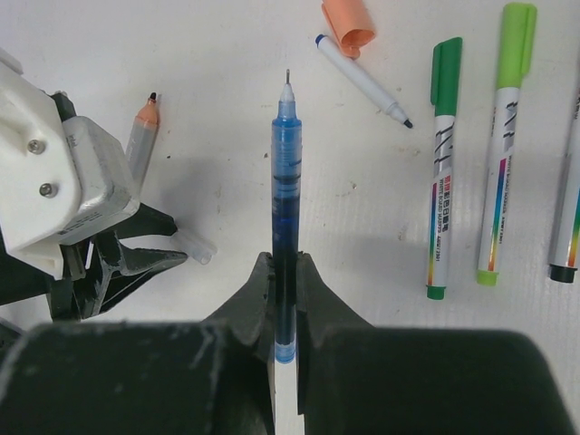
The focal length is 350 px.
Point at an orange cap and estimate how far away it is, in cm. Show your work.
Pixel: (349, 20)
Opposite edges: (333, 32), (369, 15)
Span in the image = √((369 − 333)² + (32 − 15)²) = 40 px
Actual span ≈ 2.4 cm
Depth = focal length × actual span ÷ span in the image = 350 × 2.4 ÷ 40 = 21.0 cm
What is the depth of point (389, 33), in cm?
21.2
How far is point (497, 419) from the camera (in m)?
0.03
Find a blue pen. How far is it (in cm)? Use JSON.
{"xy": [286, 126], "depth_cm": 10.7}
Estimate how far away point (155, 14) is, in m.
0.32
